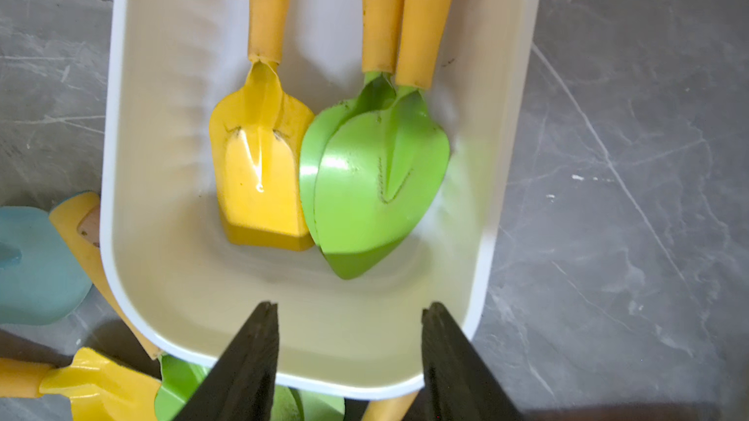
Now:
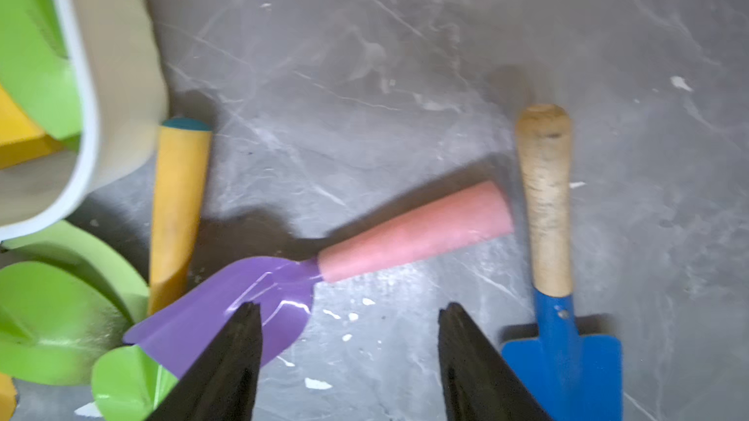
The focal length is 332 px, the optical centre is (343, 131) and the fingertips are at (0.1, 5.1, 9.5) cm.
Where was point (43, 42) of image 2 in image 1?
[375, 185]
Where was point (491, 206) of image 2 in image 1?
out of view
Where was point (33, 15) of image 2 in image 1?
[380, 161]
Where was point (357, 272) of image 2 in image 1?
out of view
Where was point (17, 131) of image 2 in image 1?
[281, 225]
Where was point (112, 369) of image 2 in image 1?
out of view
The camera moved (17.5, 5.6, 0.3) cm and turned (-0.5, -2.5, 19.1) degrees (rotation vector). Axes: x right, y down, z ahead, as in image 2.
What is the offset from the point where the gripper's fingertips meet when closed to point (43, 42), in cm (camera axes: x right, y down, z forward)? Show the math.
In image 1: (375, 185)
Lens distortion: small
Without the rotation = (375, 185) rotated by (0.5, 2.5, -19.1) degrees = (405, 167)
Parallax in x = 405 − 43 = 362 px
Pixels from centre = 405 − 343 = 62 px
Depth = (focal length × move right − pixels from centre × move ahead) / parallax = (332 × 17.5 − 62 × 0.3) / 362 = (5810 − 18.6) / 362 = 5791.4 / 362 = 16.0 cm
Right of the camera ≈ -14.5 cm
Down from the camera ≈ -4.0 cm
Offset = (right, down, depth) − fingertips = (-14.5, -4.0, 16.0) − (0.1, 5.1, 9.5) = (-14.6, -9.1, 6.5) cm
Between the fingers? no
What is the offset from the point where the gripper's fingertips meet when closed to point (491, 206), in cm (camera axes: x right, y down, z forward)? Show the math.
In image 1: out of view, so can't triangulate
Estimated depth ≈ 16.0 cm
Right of the camera ≈ 7.1 cm
Down from the camera ≈ 3.3 cm
Offset = (right, down, depth) − fingertips = (7.1, 3.3, 16.0) − (0.1, 5.1, 9.5) = (7.0, -1.8, 6.5) cm
Between the fingers? no
